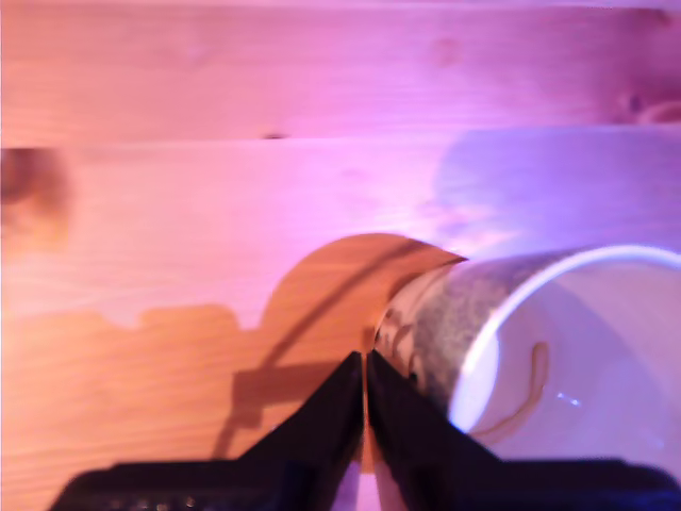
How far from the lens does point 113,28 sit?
0.160 m

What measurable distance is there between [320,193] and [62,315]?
0.312 feet

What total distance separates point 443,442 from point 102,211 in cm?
13.4

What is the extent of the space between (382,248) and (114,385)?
0.340ft

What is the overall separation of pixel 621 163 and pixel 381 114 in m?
0.103

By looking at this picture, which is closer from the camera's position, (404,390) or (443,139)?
(404,390)

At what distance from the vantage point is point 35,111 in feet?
0.511

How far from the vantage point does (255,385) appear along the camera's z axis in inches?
6.74

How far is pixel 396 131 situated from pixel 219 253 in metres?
0.079

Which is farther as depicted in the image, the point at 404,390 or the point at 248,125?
the point at 248,125

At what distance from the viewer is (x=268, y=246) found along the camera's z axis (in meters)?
0.171

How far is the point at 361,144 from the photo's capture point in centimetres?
17.7

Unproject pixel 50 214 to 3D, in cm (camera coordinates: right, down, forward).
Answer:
(-9.8, -1.7, 15.7)

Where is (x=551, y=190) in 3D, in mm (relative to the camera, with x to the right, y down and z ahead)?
(79, -30, 193)

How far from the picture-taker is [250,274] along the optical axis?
170 millimetres

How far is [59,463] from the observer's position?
159mm

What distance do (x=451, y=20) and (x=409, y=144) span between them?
5.0cm

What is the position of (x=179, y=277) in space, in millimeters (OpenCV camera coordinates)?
(-59, 4, 165)

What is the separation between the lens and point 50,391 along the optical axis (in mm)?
158

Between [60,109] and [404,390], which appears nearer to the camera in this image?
[404,390]

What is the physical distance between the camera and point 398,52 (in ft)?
0.588
